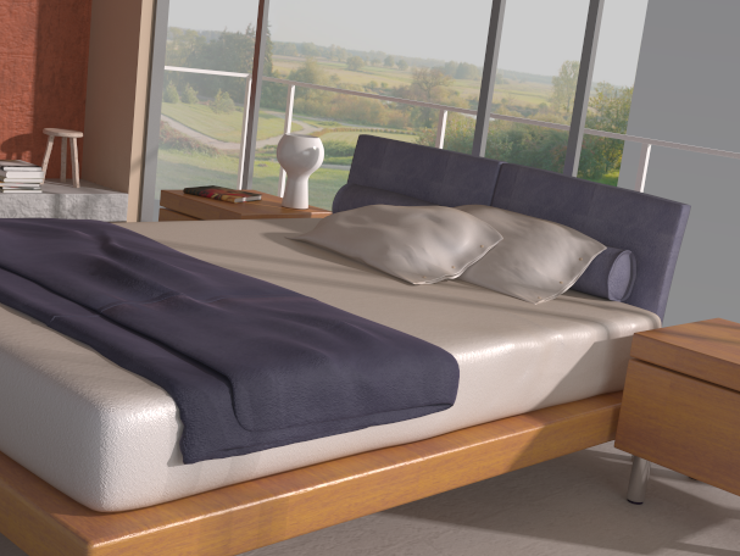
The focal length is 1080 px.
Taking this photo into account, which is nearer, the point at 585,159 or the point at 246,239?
the point at 246,239

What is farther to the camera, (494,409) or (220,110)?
(220,110)

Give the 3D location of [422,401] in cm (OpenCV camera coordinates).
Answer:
(14, 32, 280)

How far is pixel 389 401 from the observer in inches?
107

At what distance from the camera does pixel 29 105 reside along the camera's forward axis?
6.92 meters

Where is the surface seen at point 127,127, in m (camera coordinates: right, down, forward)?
(-1.52, -0.94, 6.85)

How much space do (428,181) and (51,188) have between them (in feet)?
10.0

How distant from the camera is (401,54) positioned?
23525 mm

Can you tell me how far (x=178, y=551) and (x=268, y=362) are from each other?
0.47 m

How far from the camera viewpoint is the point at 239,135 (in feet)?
77.5

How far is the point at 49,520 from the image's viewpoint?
2.25m

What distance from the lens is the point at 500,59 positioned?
2372cm

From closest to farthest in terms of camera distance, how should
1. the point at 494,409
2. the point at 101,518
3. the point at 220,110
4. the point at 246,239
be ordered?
1. the point at 101,518
2. the point at 494,409
3. the point at 246,239
4. the point at 220,110

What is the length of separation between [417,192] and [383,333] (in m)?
1.83

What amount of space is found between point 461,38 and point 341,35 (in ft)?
8.53

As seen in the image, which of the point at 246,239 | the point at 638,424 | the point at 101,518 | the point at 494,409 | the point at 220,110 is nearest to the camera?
the point at 101,518

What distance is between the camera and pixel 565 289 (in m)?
3.74

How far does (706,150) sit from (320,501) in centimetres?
314

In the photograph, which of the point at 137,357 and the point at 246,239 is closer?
the point at 137,357

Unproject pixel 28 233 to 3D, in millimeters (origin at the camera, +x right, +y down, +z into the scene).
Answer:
(-1136, -148, 3642)

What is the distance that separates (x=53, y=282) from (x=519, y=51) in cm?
2170

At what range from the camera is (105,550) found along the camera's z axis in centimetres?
218

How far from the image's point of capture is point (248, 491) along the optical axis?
2.48 m
